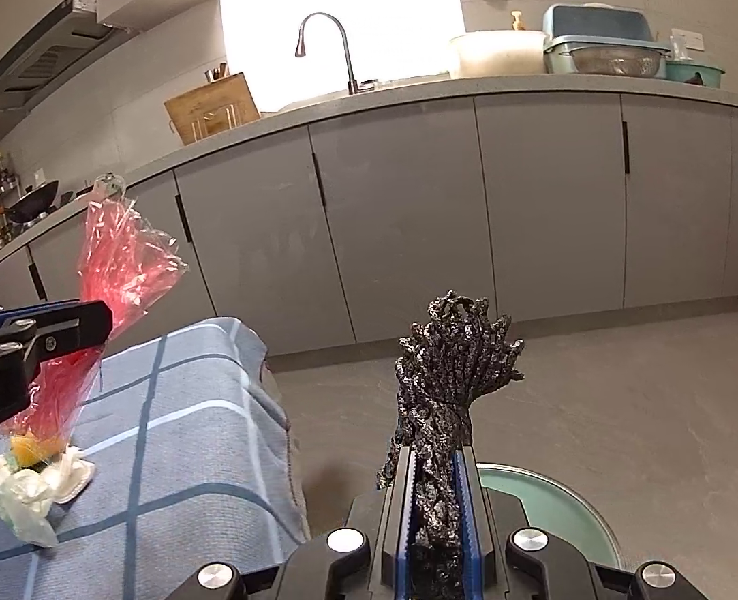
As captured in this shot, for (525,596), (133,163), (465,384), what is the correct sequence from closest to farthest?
(525,596)
(465,384)
(133,163)

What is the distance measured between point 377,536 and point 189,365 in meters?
0.379

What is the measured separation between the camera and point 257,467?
284 millimetres

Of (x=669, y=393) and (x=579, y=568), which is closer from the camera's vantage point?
(x=579, y=568)

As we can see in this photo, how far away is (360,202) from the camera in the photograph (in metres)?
1.097

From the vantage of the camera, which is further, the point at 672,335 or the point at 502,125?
the point at 672,335

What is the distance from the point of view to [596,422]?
0.843m

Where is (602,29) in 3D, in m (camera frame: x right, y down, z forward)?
(0.743, -0.982, 1.074)

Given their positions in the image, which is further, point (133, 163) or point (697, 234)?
point (133, 163)

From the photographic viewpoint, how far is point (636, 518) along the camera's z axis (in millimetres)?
581

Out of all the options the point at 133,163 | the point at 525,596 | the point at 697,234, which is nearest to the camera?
the point at 525,596

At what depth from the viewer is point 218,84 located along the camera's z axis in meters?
1.392

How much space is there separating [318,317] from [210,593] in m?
1.198

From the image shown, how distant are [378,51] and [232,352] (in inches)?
55.60

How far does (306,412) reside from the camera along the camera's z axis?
1149 millimetres

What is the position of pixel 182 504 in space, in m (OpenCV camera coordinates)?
(-0.121, 0.121, 0.221)

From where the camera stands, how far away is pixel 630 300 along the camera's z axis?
1.106 m

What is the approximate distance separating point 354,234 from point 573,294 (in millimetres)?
649

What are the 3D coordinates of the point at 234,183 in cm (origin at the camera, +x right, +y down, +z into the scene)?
(-38.0, -33.0, 111.2)

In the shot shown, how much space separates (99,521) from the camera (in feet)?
0.717

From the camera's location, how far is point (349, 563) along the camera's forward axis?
67 millimetres

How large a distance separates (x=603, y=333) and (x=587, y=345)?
89 millimetres

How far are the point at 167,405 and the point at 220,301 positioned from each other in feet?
3.169
